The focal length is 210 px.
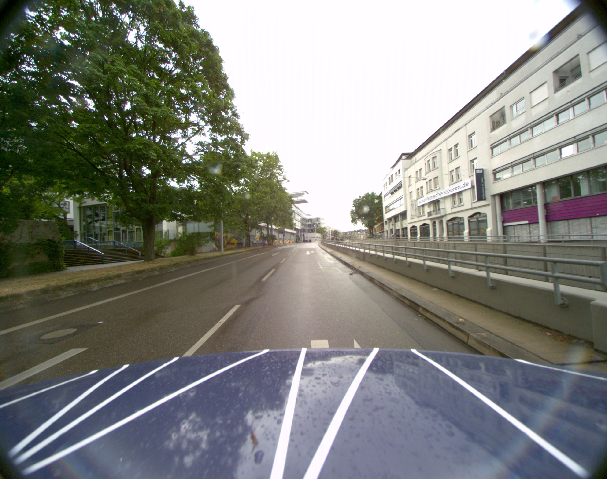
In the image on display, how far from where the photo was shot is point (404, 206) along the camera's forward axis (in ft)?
154

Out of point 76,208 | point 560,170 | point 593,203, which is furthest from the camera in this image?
point 76,208

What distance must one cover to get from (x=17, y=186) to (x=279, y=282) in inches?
395

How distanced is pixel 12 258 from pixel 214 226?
16259 millimetres

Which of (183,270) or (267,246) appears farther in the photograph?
(267,246)

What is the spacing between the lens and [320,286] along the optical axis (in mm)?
7346

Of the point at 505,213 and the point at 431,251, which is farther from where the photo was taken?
the point at 505,213

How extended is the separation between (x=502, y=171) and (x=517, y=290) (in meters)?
29.5

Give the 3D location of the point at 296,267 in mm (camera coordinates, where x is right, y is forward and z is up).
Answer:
(-474, 12106, -1480)

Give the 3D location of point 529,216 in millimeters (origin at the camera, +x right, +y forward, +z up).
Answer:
(23458, 22200, 2682)

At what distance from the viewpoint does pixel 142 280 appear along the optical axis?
9783 millimetres

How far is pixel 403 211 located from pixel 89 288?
51.8 metres

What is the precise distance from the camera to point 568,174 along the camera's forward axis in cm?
1826

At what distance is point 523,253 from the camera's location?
11027 millimetres

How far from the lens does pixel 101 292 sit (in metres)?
7.78

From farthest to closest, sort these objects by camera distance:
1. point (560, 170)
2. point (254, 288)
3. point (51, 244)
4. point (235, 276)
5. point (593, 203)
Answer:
point (560, 170) → point (593, 203) → point (51, 244) → point (235, 276) → point (254, 288)

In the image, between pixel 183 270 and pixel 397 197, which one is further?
pixel 397 197

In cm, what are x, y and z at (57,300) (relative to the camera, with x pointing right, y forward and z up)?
(-748, 646, -179)

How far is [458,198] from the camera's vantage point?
31082mm

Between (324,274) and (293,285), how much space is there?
2388 mm

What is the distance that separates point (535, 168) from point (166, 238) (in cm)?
4454

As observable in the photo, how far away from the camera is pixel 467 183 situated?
94.8 ft

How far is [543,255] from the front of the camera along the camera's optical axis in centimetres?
1004
